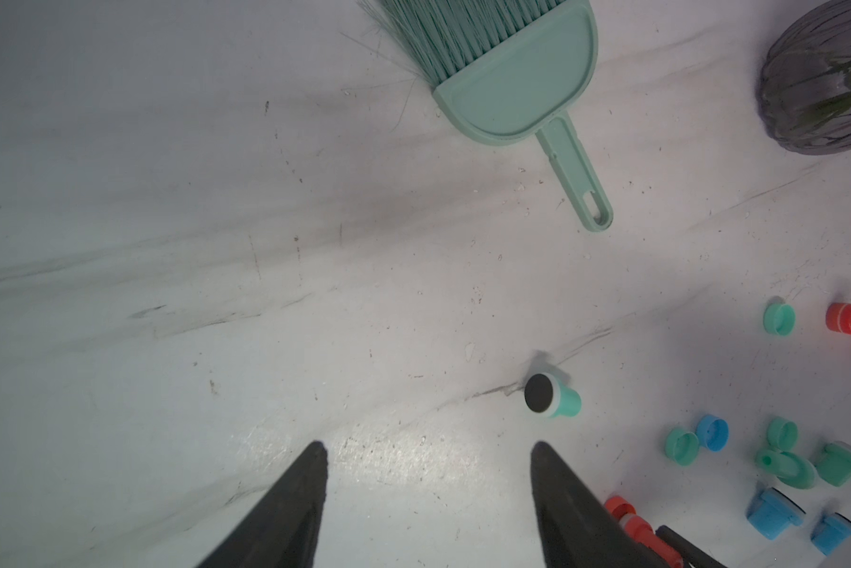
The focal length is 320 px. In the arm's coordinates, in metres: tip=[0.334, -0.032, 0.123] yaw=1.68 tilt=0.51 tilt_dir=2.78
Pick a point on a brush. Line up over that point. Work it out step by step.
Brush: pixel (502, 56)
Going straight down, the gripper lands at: (392, 363)
Gap right in the picture ≈ 0.066 m
Gap up in the picture ≈ 0.176 m
Picture right, in the arm's axes = (cos(yaw), sin(yaw)) = (cos(1.68), sin(1.68)) = (-0.109, 0.994)
Picture up, in the arm's axes = (-sin(yaw), cos(yaw)) = (-0.994, -0.109)
Move = gap right × picture right + gap up × picture up = 0.066 × (-0.109, 0.994) + 0.176 × (-0.994, -0.109) = (-0.182, 0.046) m
Goal = tip + move = (0.334, -0.032) + (-0.182, 0.046) = (0.152, 0.014) m
Length of the move = √((-0.182)² + 0.046²) = 0.188 m
Lined up already (within 0.02 m)? 0.188 ≥ 0.02, so no
